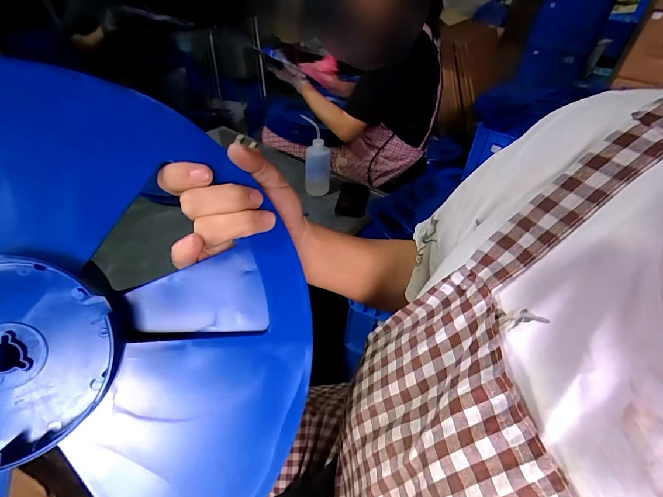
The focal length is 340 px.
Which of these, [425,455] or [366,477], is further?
[366,477]

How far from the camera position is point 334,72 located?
1219 mm

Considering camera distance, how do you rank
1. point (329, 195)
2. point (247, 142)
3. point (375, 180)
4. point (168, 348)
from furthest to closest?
point (247, 142) > point (375, 180) > point (329, 195) > point (168, 348)

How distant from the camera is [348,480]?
263mm

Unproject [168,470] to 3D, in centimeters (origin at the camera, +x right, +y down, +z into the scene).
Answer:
(-9.4, 12.8, 19.8)

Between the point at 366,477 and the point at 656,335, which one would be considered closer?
the point at 656,335

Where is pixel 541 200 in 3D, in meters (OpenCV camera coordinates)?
(0.121, -0.028, 0.199)

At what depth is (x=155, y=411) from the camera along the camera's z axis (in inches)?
7.84

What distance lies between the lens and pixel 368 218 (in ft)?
3.184

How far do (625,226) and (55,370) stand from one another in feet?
0.977

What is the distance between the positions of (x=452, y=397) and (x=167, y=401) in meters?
0.163

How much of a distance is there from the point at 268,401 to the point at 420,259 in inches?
7.53

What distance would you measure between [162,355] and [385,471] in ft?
0.503

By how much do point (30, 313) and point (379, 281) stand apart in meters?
0.272

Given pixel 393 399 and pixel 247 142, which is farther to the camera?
pixel 247 142

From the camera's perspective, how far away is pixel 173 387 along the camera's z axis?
0.671 feet

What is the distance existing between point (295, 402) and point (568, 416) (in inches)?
5.81

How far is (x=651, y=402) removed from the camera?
133 mm

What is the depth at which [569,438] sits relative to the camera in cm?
15.1

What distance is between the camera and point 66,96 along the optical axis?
0.660 ft

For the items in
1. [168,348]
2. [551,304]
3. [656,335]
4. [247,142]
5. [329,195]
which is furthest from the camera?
[247,142]

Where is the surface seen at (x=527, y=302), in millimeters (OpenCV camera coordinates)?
(107, 29, 188)

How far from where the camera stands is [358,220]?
0.969 m
